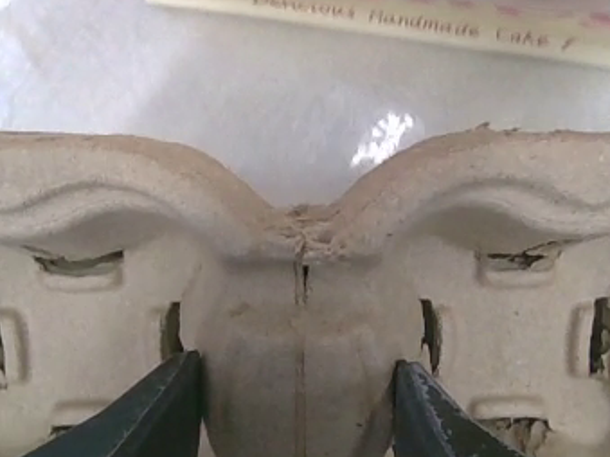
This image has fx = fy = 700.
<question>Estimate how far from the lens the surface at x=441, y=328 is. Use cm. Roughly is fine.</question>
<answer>Close to 17 cm.</answer>
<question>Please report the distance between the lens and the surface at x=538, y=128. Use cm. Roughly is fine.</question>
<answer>The camera is 27 cm from the surface at x=538, y=128.</answer>
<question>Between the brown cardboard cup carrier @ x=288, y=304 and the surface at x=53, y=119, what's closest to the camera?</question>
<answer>The brown cardboard cup carrier @ x=288, y=304 is the nearer one.</answer>
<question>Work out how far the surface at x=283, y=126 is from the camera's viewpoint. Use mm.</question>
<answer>That's 281 mm.</answer>
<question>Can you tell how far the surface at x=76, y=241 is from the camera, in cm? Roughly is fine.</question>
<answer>Looks like 15 cm.</answer>
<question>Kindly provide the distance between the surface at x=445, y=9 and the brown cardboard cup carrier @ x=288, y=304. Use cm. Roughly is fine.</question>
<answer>About 14 cm.</answer>
